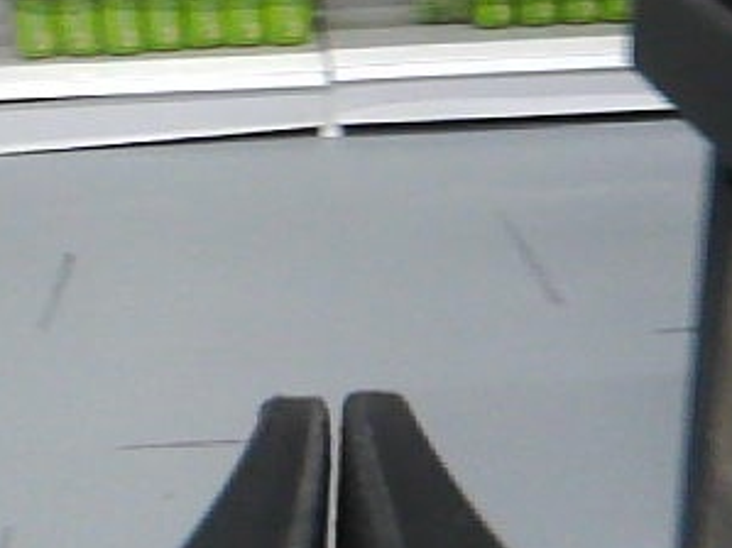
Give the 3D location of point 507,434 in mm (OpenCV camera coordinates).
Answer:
(199, 226, 1753)

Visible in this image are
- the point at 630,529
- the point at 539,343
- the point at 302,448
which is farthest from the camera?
the point at 539,343

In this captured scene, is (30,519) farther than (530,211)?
No

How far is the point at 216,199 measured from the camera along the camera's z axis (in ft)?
8.137

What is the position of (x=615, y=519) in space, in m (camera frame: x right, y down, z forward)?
(0.314, 0.310, 1.586)

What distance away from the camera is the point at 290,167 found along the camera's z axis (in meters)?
2.627

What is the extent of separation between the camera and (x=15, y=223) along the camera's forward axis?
94.68 inches

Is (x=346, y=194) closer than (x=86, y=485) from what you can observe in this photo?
No

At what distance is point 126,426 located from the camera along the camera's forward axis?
178.3 centimetres

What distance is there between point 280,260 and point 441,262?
0.973 feet

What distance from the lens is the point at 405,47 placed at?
2.869 m

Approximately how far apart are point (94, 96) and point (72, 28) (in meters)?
0.224

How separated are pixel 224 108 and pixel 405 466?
2.672 meters

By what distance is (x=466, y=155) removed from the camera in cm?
266.7

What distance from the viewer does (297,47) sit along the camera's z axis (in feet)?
9.450

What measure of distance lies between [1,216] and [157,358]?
679 millimetres

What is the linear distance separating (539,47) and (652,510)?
1500mm

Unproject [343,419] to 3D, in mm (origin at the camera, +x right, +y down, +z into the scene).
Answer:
(-2, 14, 115)

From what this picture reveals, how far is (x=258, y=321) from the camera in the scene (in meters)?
2.040

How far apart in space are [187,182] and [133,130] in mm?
252

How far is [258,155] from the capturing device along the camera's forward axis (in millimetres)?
2686

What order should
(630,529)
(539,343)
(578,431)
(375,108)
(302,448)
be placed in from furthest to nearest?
(375,108) → (539,343) → (578,431) → (630,529) → (302,448)

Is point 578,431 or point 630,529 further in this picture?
point 578,431
